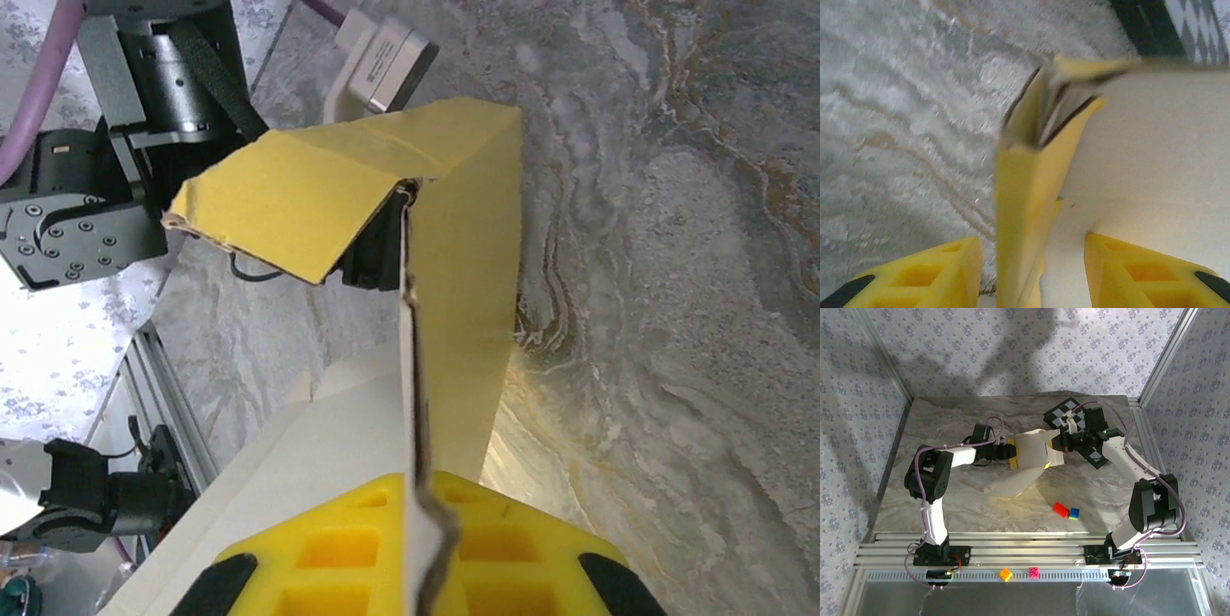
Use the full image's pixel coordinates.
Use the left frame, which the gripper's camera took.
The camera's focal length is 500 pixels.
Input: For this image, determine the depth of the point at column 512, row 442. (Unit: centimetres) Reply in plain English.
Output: I'd estimate 29.1 centimeters.
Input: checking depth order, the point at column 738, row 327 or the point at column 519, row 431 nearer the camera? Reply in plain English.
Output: The point at column 738, row 327, it seems.
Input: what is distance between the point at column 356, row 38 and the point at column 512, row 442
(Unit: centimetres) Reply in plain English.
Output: Approximately 23.1 centimeters.
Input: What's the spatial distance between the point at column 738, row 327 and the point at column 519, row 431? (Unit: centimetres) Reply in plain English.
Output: Just about 12.4 centimeters.
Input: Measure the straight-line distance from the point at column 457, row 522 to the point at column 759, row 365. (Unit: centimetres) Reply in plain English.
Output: 20.8 centimeters or so.
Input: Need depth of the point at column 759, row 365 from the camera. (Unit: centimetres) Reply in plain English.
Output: The camera is 21.9 centimeters from the point at column 759, row 365.
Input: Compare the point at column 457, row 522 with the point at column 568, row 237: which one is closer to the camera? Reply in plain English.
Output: The point at column 457, row 522 sits closer.
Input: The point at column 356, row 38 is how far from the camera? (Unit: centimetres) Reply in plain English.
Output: Around 24.1 centimeters.
